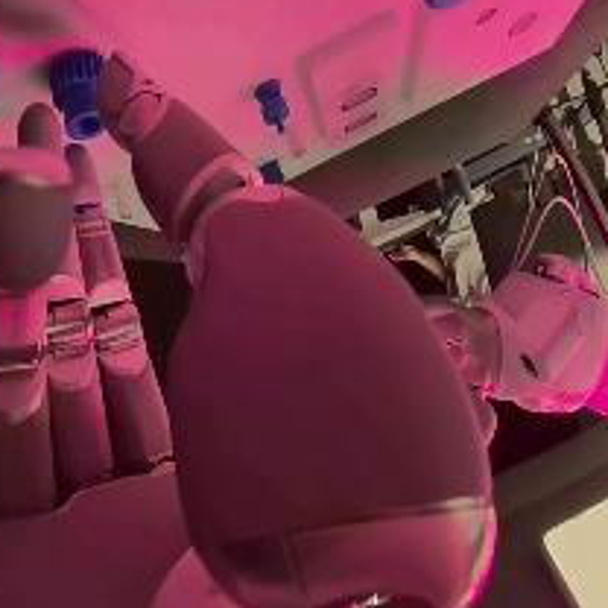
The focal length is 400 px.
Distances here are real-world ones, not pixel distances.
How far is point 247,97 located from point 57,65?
99 millimetres

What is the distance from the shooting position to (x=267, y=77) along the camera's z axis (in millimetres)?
172

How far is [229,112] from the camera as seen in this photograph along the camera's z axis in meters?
0.19

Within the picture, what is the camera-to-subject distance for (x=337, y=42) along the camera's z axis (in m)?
0.17

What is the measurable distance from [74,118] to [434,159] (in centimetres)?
54.4

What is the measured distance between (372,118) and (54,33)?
217 mm

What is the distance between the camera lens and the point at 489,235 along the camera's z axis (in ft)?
4.80

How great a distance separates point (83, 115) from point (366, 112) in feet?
0.63

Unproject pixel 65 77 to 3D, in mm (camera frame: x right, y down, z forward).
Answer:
(-74, -59, 100)

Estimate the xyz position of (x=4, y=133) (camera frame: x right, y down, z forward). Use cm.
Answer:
(-11.7, -5.4, 11.7)

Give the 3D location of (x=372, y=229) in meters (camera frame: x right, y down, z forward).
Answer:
(0.290, -0.241, 1.643)

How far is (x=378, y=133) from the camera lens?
1.051ft

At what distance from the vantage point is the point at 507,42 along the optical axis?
9.59 inches

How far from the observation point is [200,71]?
14.1cm

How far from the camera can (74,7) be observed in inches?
3.44

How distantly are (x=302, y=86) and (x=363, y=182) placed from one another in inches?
12.59

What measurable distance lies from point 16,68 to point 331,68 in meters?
0.14

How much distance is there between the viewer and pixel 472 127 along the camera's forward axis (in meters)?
0.47
